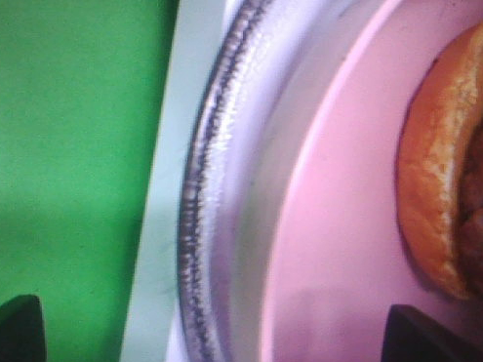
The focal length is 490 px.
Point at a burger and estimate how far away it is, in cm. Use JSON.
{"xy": [463, 181], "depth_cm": 15.1}
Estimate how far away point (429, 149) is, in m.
0.156
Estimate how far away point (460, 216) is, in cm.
15.5
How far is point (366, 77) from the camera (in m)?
0.155
